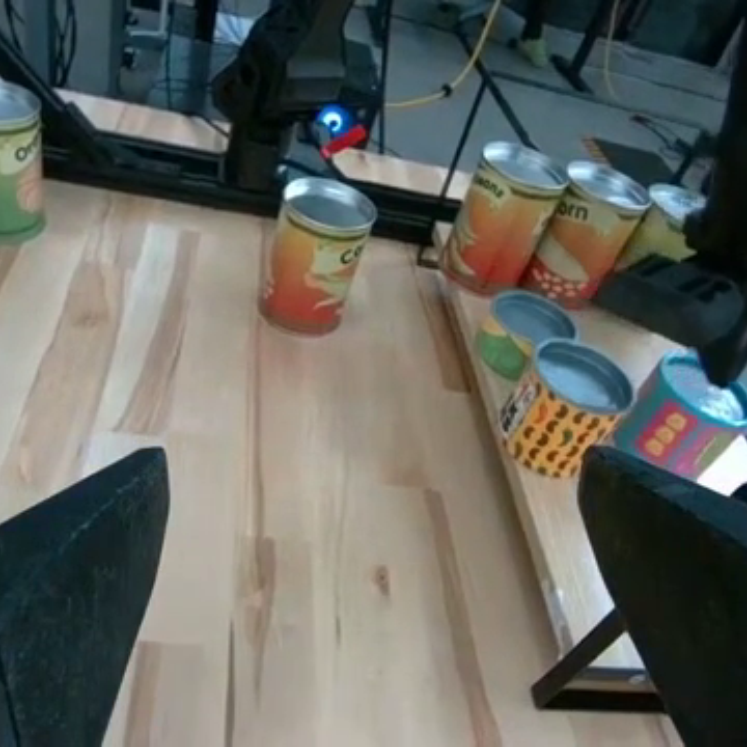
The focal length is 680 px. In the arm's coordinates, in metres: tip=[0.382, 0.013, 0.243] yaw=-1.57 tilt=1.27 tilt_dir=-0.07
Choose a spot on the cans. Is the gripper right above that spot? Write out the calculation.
Cans: at (569, 405)
Going straight down, the gripper lands: below the picture
Offset right in the picture ≈ 0.159 m
Offset up in the picture ≈ 0.214 m
Picture right, in the arm's axes = (cos(yaw), sin(yaw)) = (cos(-1.57), sin(-1.57)) = (0.001, -1.000)
Picture up, in the arm's axes = (-sin(yaw), cos(yaw)) = (1.000, 0.001)
Move = offset right × picture right + offset up × picture up = 0.159 × (0.001, -1.000) + 0.214 × (1.000, 0.001) = (0.214, -0.159) m
Target = tip + move = (0.382, 0.013) + (0.214, -0.159) = (0.596, -0.146) m
Length of the move = √(0.214² + (-0.159)²) = 0.267 m
Lined up (within 0.02 m)? 0.267 ≥ 0.02, so no
